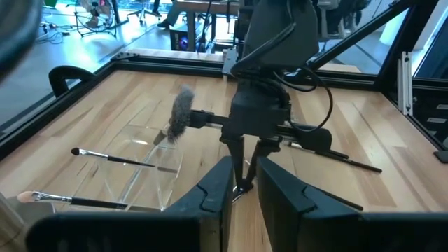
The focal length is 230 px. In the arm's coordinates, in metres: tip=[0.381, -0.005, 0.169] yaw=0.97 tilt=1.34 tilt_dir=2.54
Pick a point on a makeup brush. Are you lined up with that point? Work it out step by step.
Makeup brush: pixel (29, 196)
Where the gripper would land, going straight down: below the picture
Error right in the picture ~ -0.250 m
Error up in the picture ~ 0.101 m
Picture right, in the arm's axes = (cos(yaw), sin(yaw)) = (cos(0.97), sin(0.97)) = (0.565, 0.825)
Picture up, in the arm's axes = (-sin(yaw), cos(yaw)) = (-0.825, 0.565)
Move = error right * picture right + error up * picture up = -0.250 * (0.565, 0.825) + 0.101 * (-0.825, 0.565) = (-0.225, -0.149) m
New position = tip + move = (0.381, -0.005) + (-0.225, -0.149) = (0.156, -0.154) m
Length of the move = sqrt((-0.225)**2 + (-0.149)**2) = 0.270 m
Lined up (within 0.02 m)? 0.270 >= 0.02, so no
